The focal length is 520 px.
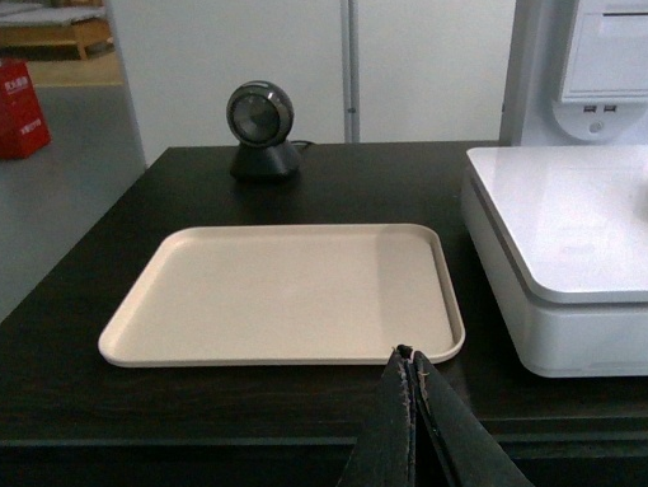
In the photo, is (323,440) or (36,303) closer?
(323,440)

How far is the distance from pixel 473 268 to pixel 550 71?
26.7 centimetres

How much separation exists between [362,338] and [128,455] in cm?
20.0

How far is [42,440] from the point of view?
38.8 centimetres

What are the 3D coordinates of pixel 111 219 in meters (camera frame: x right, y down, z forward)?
(-0.271, -0.031, 0.671)

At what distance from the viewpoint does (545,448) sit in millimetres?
350

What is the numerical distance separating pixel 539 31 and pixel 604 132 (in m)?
0.153

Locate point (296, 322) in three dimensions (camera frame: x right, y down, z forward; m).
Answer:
(-0.024, 0.071, 0.459)

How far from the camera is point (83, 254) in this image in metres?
0.596

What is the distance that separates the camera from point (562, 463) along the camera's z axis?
1.142 feet

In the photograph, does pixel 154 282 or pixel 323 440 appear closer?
pixel 323 440

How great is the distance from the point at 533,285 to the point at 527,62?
374 millimetres

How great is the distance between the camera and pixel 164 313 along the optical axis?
48.3 cm

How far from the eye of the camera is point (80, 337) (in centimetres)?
46.6

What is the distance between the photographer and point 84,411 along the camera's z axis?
389 mm

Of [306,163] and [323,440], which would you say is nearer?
[323,440]

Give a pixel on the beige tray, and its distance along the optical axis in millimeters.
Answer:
(197, 305), 491 millimeters

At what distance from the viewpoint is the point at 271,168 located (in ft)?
2.410
